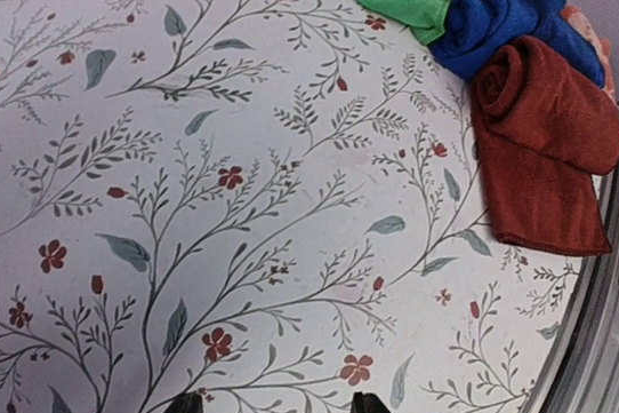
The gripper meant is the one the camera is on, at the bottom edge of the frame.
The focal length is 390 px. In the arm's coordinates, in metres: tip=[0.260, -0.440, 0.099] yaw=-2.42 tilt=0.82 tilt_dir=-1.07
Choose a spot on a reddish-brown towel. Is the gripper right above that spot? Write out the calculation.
Reddish-brown towel: at (547, 127)
Where the gripper would land: (237, 384)
Offset right in the image ≈ 0.218 m
Offset up in the image ≈ 0.157 m
Image right, in the arm's axes = (cos(yaw), sin(yaw)) = (cos(-2.42), sin(-2.42)) = (-0.751, -0.661)
Image up, in the arm's axes = (-sin(yaw), cos(yaw)) = (0.661, -0.751)
Move = offset right · image right + offset up · image up = 0.218 · (-0.751, -0.661) + 0.157 · (0.661, -0.751) = (-0.060, -0.262) m
Target = tip + move = (0.260, -0.440) + (-0.060, -0.262) = (0.200, -0.702) m
Length of the move = √((-0.060)² + (-0.262)²) = 0.269 m
Lined up (within 0.02 m)? 0.269 ≥ 0.02, so no
